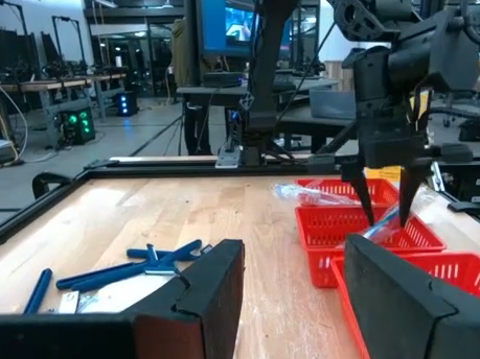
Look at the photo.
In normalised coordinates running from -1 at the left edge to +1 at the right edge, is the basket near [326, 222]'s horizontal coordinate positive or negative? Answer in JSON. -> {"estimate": "positive"}
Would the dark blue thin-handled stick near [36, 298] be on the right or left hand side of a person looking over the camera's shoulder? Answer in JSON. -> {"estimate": "left"}
